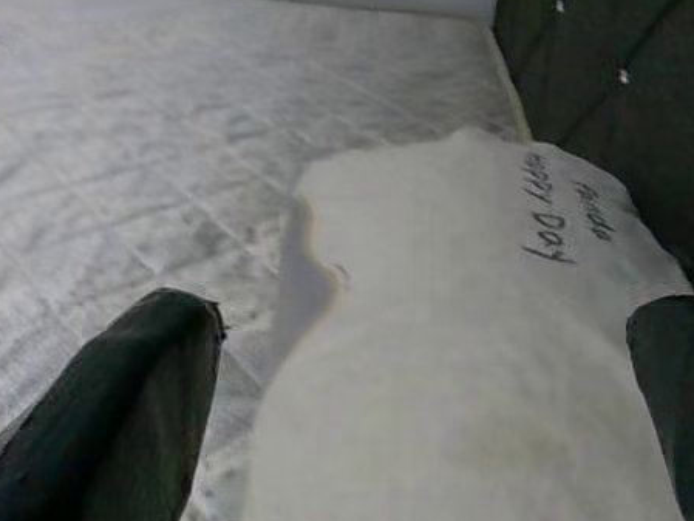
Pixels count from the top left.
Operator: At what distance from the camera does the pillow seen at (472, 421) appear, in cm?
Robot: Approximately 30.6 centimetres.
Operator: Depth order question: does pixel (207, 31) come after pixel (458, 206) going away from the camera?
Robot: yes
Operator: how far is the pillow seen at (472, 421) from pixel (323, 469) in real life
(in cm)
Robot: Close to 7.9 centimetres.
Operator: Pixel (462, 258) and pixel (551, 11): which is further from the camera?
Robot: Pixel (551, 11) is farther.
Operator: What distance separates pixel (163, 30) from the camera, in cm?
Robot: I'd estimate 112.2 centimetres.
